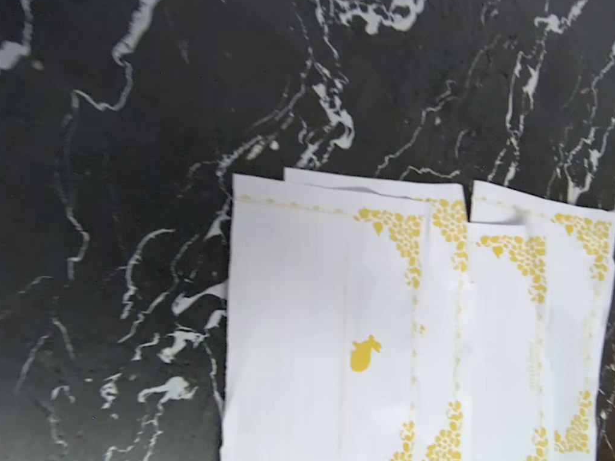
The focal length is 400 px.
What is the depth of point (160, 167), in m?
0.169
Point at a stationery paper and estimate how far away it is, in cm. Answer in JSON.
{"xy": [328, 276], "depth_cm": 18.9}
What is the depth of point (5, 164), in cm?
15.1
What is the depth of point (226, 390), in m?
0.179
